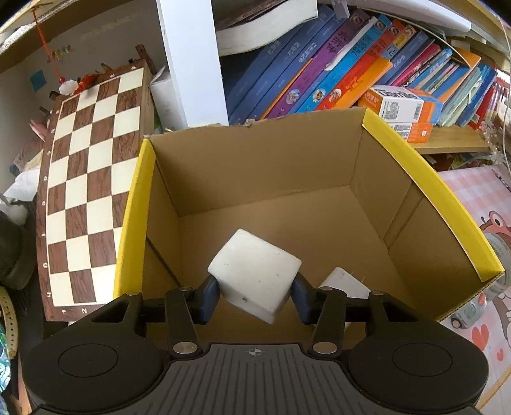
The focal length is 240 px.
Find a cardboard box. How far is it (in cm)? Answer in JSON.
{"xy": [332, 188], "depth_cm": 30.7}
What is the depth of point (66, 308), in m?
0.165
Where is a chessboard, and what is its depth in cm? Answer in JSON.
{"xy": [98, 127], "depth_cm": 19.9}
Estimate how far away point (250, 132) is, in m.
0.220
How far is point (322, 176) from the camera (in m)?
0.285
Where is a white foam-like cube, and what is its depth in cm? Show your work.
Pixel: (254, 273)
Edges: (216, 255), (288, 293)
Size in pixels = √((288 - 216)² + (293 - 255)²) = 81 px
Real size ≈ 4.8 cm
Distance = focal length · real size / size in pixels = 240 · 4.8 / 81 = 14.2 cm
